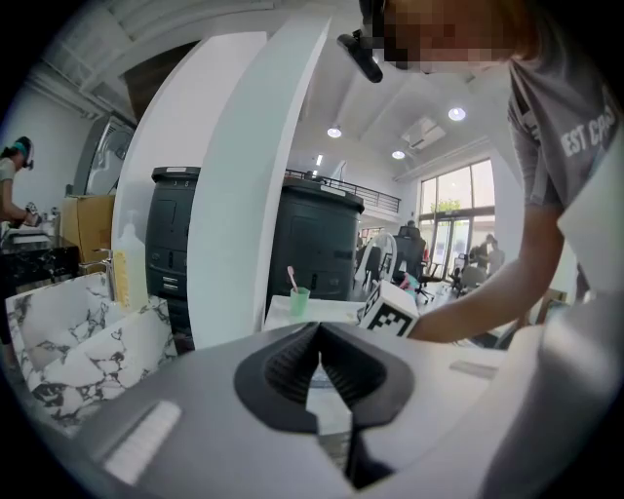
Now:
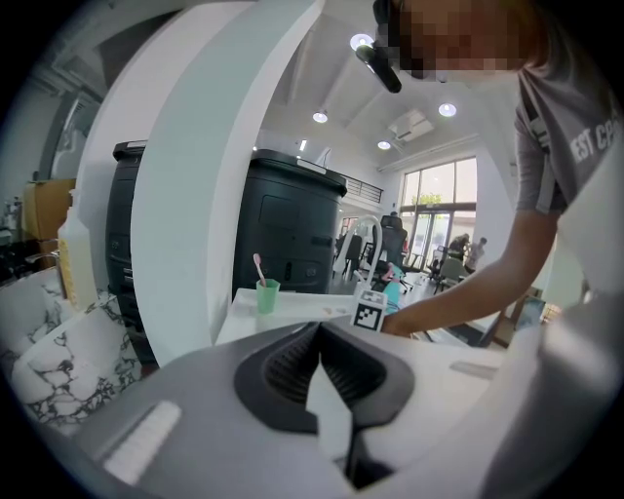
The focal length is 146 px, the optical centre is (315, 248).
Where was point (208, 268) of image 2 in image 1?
[257, 278]
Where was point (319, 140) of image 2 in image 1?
[334, 154]
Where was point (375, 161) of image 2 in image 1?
[391, 171]
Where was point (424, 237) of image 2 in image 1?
[445, 245]
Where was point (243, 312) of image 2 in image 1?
[280, 315]
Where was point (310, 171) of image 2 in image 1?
[332, 194]
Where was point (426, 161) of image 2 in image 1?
[441, 167]
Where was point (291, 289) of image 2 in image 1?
[316, 297]
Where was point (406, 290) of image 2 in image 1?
[426, 301]
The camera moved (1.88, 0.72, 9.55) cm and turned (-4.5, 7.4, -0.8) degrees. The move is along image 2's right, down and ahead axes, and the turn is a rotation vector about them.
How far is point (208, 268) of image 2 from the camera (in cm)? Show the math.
In image 1: (257, 278)
Lens distortion: too large to triangulate
Depth by eye ≈ 27.6 cm
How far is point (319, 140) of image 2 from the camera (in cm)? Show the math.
In image 1: (334, 154)
Lens distortion: too large to triangulate
Depth by eye ≈ 509.2 cm
